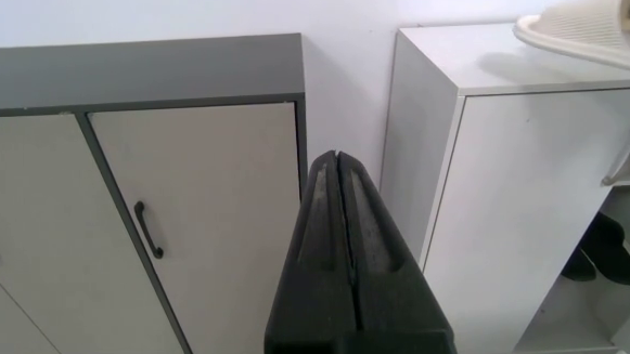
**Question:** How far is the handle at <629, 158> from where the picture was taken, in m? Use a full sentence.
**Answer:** From the viewpoint of this photo, the handle at <629, 158> is 0.436 m away.

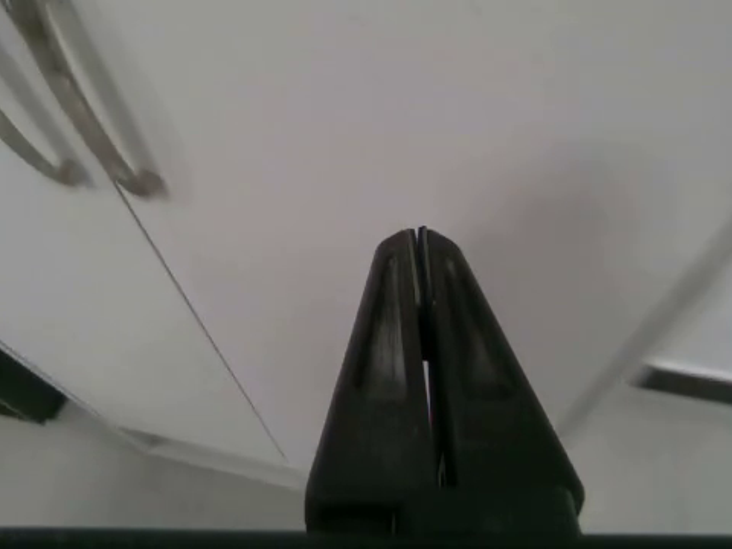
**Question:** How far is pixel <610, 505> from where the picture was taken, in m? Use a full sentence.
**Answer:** From the viewpoint of this photo, pixel <610, 505> is 0.631 m away.

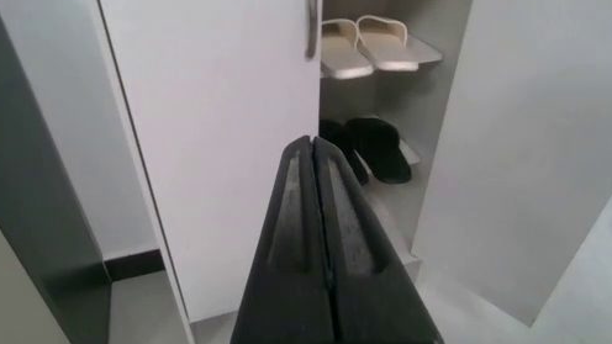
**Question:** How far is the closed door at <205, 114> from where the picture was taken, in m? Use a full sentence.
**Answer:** From the viewpoint of this photo, the closed door at <205, 114> is 0.465 m away.

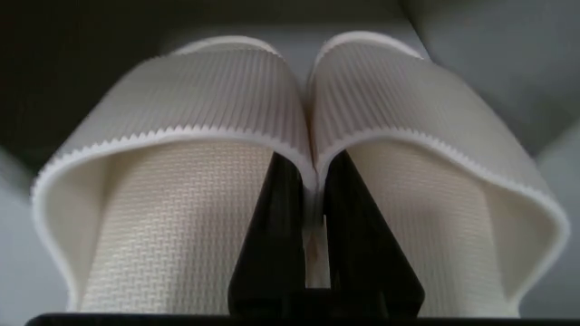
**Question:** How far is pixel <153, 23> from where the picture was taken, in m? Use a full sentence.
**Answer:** From the viewpoint of this photo, pixel <153, 23> is 0.253 m away.

